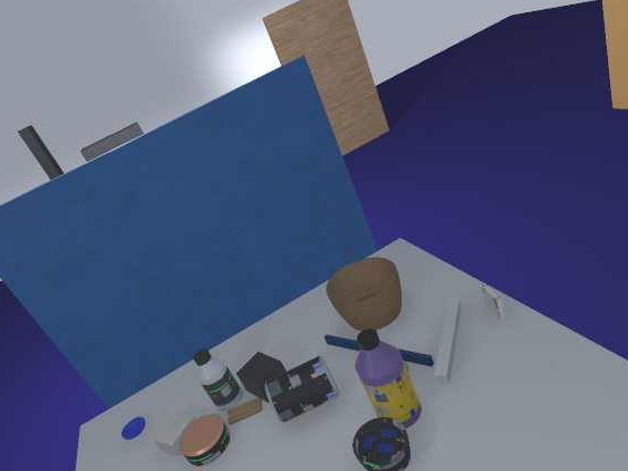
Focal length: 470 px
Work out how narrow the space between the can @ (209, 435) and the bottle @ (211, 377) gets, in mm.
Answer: 31 mm
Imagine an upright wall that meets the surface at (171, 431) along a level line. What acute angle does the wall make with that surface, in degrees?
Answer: 90°
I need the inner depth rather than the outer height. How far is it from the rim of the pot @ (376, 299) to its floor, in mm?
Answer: 79 mm
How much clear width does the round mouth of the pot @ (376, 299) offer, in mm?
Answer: 137 mm
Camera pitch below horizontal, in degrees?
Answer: 25°
